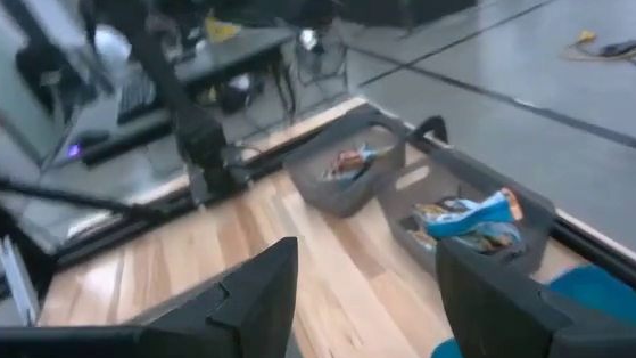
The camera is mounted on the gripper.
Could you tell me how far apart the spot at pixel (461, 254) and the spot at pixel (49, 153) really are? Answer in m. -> 4.831 m
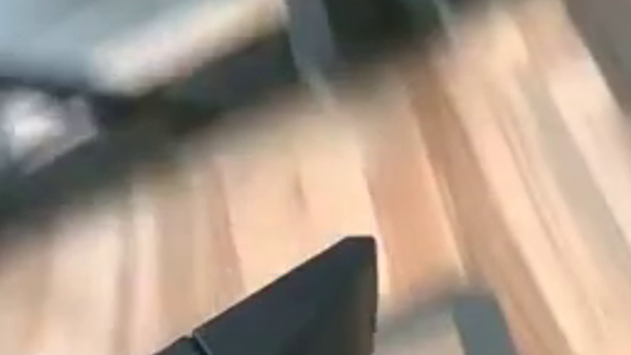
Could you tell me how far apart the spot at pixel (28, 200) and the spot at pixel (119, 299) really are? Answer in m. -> 0.150 m
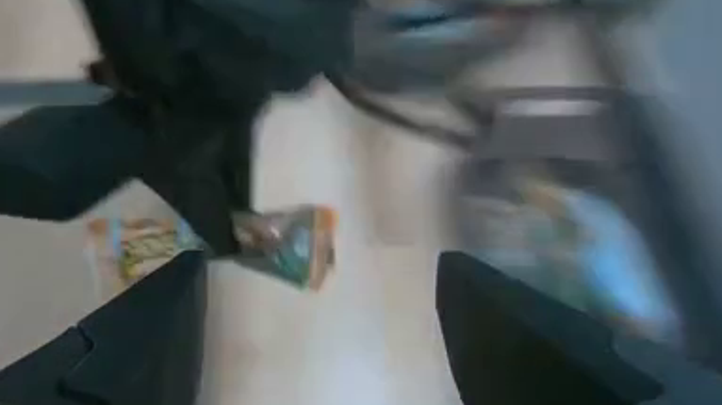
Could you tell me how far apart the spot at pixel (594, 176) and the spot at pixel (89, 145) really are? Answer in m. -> 0.408 m
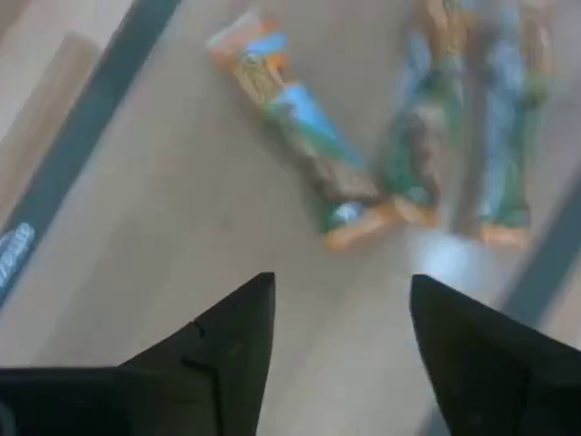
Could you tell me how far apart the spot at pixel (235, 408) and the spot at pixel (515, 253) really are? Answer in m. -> 0.194 m
